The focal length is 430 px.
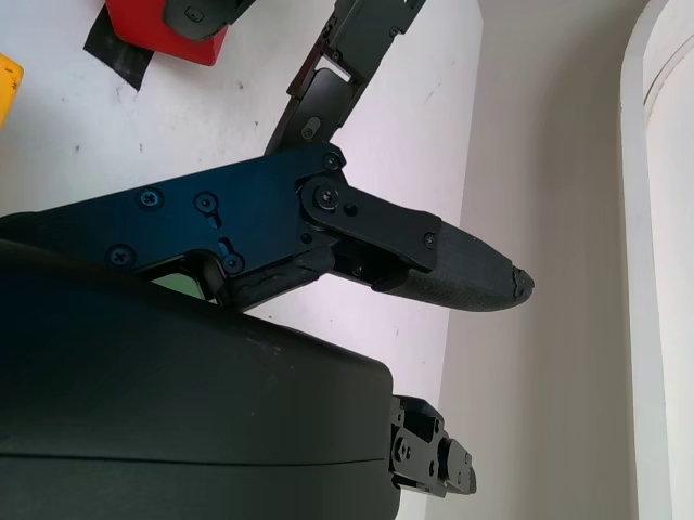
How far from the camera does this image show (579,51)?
3.394 feet

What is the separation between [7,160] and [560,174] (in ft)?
3.47

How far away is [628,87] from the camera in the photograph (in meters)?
0.81

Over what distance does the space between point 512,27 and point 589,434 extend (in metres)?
0.90

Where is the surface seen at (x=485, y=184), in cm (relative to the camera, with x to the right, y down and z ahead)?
(28.0, -16.6, 92.5)

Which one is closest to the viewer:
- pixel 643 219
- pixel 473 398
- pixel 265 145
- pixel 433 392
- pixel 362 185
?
pixel 265 145

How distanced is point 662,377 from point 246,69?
70.1 centimetres

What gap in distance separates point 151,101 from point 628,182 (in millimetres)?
803

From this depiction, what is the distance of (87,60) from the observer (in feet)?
0.64

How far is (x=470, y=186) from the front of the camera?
0.87 m

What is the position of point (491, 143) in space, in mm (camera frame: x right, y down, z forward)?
(303, -263, 953)

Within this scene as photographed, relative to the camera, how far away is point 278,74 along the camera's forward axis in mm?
315

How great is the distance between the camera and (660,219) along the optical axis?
866 mm

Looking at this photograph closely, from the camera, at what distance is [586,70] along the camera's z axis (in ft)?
3.41

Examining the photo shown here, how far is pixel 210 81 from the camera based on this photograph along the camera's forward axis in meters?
0.26

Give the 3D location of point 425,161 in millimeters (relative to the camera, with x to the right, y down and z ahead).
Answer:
(98, -140, 604)

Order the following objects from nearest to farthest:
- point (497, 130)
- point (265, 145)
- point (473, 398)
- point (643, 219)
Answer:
1. point (265, 145)
2. point (643, 219)
3. point (473, 398)
4. point (497, 130)

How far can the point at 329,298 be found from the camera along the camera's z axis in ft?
1.24

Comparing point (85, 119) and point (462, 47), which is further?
point (462, 47)

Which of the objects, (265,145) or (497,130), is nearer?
(265,145)

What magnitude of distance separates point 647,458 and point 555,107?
2.694 feet

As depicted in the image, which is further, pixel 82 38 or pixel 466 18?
pixel 466 18

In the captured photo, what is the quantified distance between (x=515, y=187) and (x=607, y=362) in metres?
0.44
